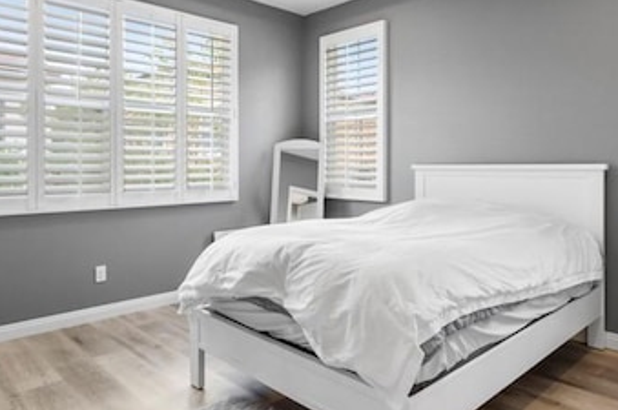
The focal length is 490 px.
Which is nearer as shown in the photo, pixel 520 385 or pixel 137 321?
pixel 520 385

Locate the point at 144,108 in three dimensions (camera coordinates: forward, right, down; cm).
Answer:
(380, -121, -74)

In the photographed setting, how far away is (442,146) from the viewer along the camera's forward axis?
3.70m

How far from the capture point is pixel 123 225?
3.79m

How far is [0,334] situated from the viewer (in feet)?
10.9

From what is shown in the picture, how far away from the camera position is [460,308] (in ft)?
5.74

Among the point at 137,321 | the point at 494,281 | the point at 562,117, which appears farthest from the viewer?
the point at 137,321

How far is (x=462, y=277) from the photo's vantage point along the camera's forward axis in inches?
71.4

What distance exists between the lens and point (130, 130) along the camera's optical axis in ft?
12.3

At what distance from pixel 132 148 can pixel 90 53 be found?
713mm

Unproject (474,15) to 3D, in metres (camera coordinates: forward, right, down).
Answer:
(3.41, 1.22, -1.40)

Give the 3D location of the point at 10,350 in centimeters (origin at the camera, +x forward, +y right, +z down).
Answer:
(318, -172, 83)

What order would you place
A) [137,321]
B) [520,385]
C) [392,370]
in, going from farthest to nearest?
[137,321] → [520,385] → [392,370]

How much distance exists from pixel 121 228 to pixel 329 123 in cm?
201

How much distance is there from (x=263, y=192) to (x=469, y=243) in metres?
2.77

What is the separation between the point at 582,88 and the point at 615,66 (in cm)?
22

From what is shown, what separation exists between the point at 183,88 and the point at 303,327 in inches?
109

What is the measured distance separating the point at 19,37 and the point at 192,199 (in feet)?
5.30

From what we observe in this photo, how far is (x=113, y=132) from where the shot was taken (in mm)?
3662

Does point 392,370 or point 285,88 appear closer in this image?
point 392,370

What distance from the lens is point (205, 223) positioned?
4247mm

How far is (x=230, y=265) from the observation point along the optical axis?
7.27 feet

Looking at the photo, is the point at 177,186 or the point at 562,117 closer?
the point at 562,117
